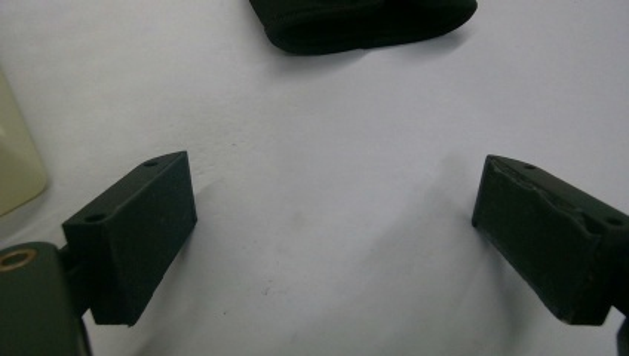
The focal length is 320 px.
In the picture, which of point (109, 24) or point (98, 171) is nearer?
point (98, 171)

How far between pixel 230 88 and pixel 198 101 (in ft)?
0.043

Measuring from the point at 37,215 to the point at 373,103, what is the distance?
0.383 feet

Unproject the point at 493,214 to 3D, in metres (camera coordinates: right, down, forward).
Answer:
(0.047, 0.010, 0.085)

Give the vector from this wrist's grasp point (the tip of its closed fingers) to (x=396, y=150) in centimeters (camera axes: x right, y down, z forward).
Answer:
(2.4, -0.5, 0.5)

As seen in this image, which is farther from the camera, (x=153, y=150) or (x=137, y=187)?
(x=153, y=150)

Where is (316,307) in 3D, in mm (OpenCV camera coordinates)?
(1, 36, 88)

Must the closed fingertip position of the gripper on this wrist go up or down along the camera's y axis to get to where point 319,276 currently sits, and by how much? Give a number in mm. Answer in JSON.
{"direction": "down", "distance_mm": 33}

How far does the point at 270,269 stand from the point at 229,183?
1.23 inches

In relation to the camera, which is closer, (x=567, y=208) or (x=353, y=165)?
(x=567, y=208)

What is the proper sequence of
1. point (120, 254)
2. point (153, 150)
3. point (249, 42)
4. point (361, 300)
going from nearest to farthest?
point (120, 254) < point (361, 300) < point (153, 150) < point (249, 42)

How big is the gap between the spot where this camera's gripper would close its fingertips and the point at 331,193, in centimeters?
1.0

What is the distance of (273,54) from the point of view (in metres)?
0.132

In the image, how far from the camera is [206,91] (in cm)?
12.2

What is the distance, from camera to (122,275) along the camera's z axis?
61 mm

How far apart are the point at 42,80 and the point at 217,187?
0.085 metres

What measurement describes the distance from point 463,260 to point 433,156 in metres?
0.036

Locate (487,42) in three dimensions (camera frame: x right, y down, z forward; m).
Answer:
(0.076, -0.060, 0.140)

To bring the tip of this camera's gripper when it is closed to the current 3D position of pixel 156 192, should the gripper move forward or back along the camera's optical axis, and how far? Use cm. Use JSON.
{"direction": "back", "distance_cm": 3.5}

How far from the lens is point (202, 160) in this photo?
0.355ft

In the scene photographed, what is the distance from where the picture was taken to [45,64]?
0.411 ft

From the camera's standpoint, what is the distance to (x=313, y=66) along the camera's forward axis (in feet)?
0.426

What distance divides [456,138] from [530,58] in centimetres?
5.9

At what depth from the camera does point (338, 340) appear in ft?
0.277

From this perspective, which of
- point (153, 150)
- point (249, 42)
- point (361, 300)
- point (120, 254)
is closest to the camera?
point (120, 254)

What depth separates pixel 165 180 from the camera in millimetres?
77

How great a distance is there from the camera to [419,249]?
0.097 metres
